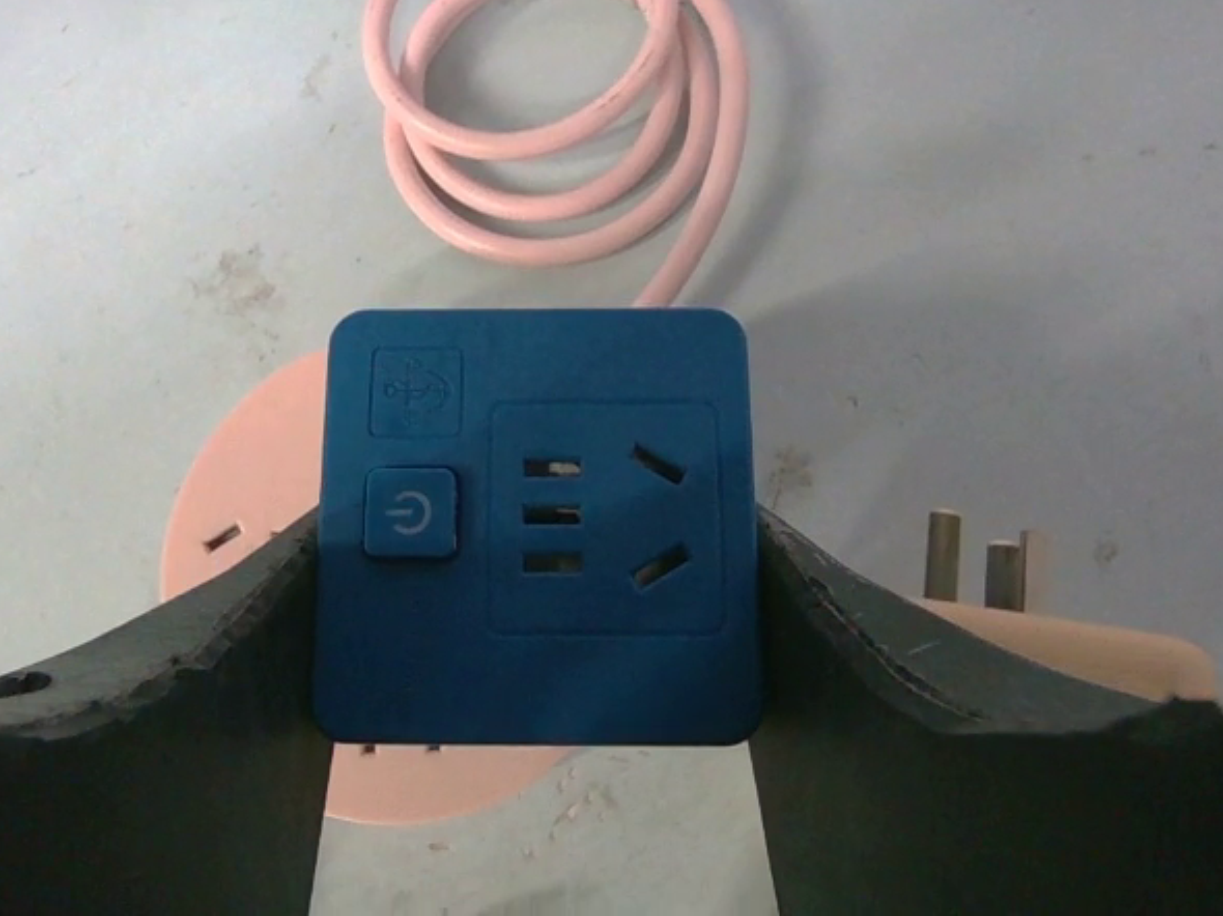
- Grasp planning: width of the dark blue cube socket adapter? I need it in centimeters. No need to be exact. Reply in plain English.
- The true width of the dark blue cube socket adapter is 6 cm.
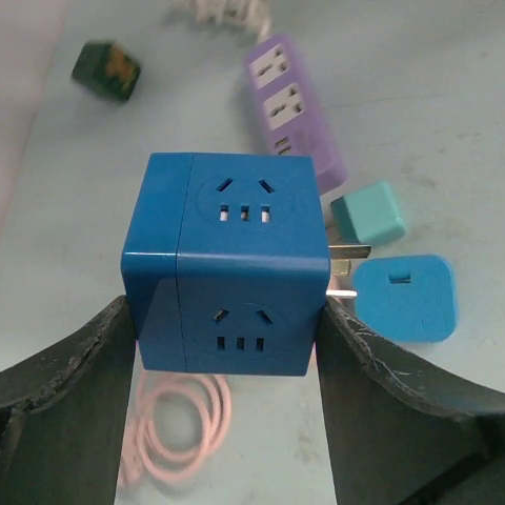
- Grasp planning: width of the blue cube plug seen at [224, 257]? I need it in centimeters. No need to be exact. Reply in plain English.
- The true width of the blue cube plug seen at [224, 257] is 6 cm.
